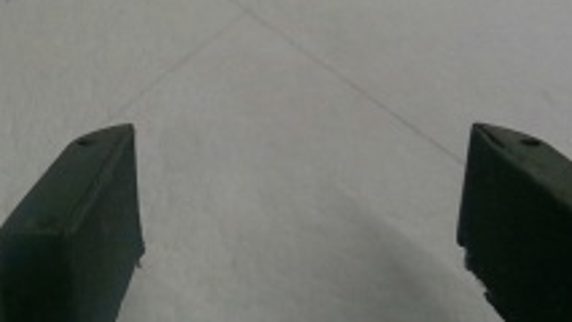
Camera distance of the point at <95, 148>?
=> Approximately 3.5in.
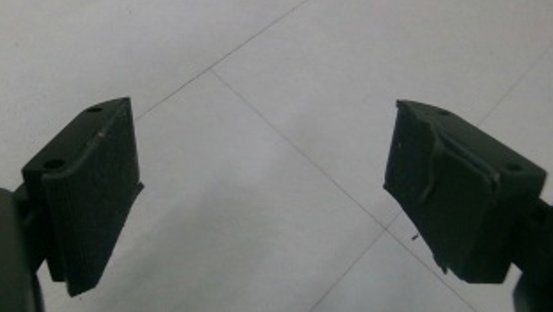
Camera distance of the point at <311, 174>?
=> Approximately 5.7in.
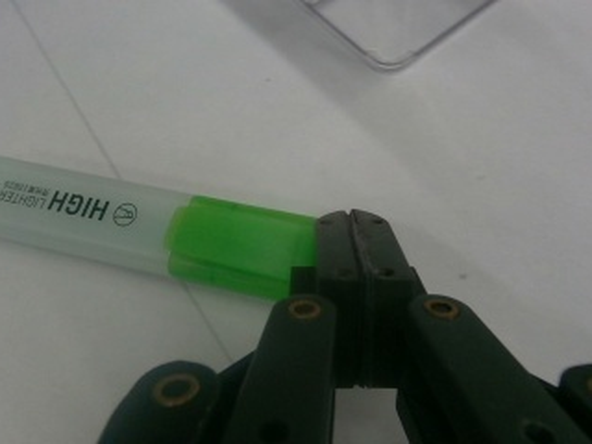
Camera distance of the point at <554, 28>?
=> Approximately 5.1in.
